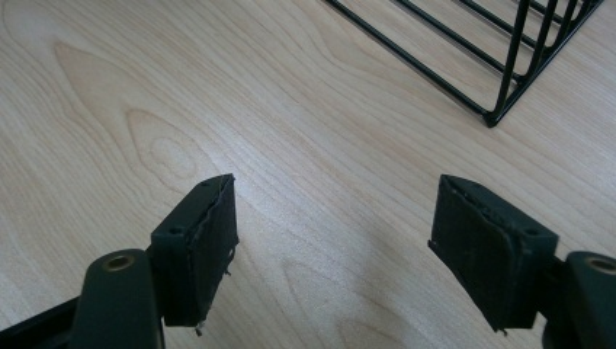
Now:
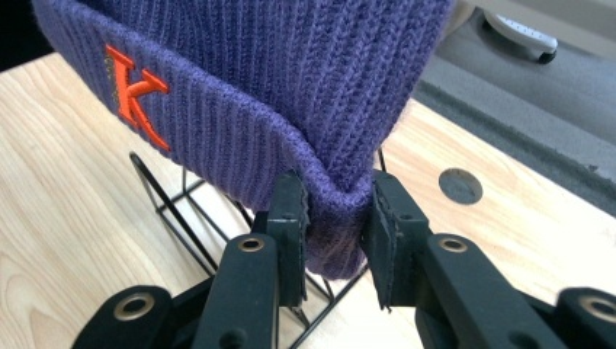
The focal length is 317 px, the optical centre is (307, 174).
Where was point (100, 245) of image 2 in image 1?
out of view
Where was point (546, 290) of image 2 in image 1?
out of view
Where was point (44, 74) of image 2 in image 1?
out of view
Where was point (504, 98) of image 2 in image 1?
out of view
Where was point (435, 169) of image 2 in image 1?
out of view
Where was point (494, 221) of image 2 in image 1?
out of view
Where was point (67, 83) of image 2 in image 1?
out of view
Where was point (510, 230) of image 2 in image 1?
out of view
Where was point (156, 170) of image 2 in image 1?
out of view
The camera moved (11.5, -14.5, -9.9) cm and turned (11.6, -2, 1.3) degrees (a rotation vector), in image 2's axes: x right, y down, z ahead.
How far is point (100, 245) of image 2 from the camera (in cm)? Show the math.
Same point in image 1: out of view, so can't triangulate
Estimated depth ≈ 30.2 cm
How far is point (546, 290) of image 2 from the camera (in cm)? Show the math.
Same point in image 1: out of view, so can't triangulate
Estimated depth ≈ 29.4 cm
